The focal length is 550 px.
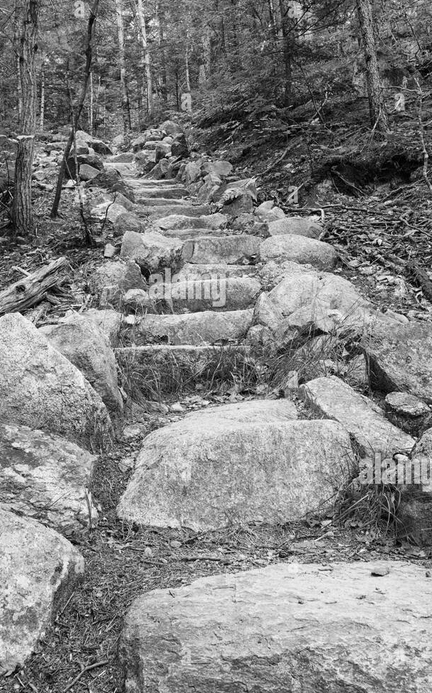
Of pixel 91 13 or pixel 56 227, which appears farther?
pixel 56 227

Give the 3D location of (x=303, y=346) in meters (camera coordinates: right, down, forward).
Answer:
(0.71, 0.00, 4.55)

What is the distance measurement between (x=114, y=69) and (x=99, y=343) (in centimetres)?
2817

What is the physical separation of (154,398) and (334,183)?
589cm

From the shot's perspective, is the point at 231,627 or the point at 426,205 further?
the point at 426,205

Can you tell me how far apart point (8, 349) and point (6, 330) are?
145 millimetres

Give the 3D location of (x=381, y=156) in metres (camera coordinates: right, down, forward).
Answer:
(2.58, -2.97, 8.60)

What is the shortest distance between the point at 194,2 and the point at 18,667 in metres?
22.1

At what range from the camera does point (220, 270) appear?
6.25m

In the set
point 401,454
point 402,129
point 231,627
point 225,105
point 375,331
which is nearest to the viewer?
point 231,627

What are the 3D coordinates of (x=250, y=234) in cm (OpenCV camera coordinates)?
(47, -157, 765)

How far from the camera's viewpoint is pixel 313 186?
8974 millimetres

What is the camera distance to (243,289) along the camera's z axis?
5.74 meters

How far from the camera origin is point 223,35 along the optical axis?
21702 millimetres

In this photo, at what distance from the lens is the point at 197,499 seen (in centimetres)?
311

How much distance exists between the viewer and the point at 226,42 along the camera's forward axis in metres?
22.3

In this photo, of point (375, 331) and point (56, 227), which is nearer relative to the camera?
point (375, 331)

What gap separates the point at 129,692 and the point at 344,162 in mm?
8435

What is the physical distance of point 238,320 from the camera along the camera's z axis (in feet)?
16.8

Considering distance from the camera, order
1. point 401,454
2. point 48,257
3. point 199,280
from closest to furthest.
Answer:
point 401,454
point 199,280
point 48,257

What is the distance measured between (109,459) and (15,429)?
0.62m

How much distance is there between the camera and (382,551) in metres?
2.85

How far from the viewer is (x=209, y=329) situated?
5064 millimetres
